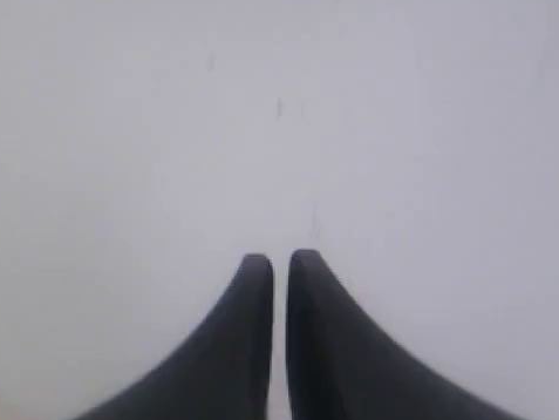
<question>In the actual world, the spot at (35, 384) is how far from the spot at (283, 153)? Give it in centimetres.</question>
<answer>I'd say 39 centimetres.</answer>
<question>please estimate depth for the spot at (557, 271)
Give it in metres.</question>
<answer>0.67 metres, roughly.</answer>
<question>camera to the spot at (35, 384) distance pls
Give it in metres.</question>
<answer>Close to 0.68 metres.</answer>
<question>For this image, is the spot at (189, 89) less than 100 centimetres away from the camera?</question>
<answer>yes</answer>
